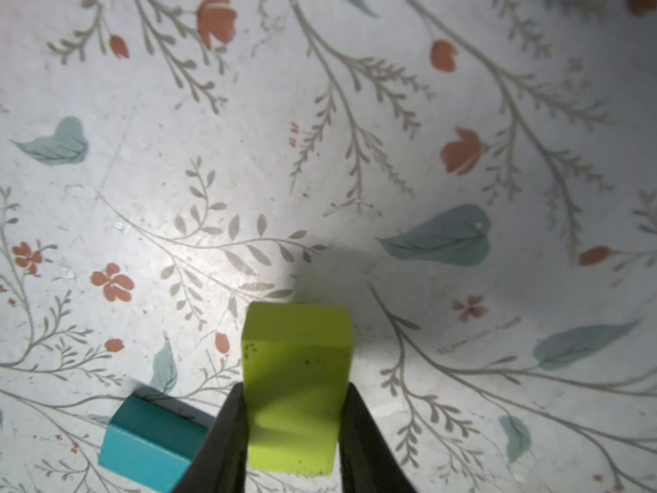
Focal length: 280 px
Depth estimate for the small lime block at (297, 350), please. That's 7.4 centimeters.
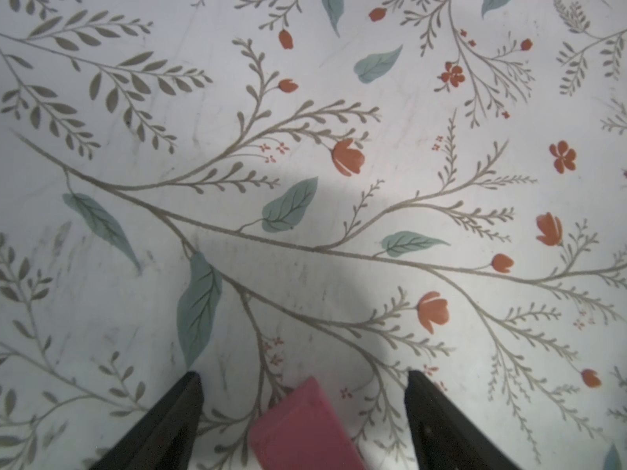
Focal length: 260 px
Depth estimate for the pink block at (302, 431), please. That's 8.7 centimeters.
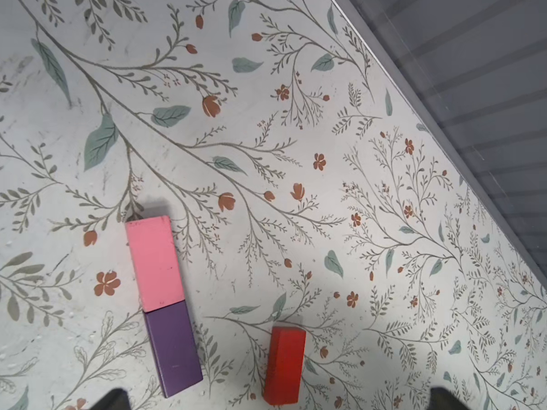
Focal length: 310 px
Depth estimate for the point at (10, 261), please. That's 18.4 centimeters.
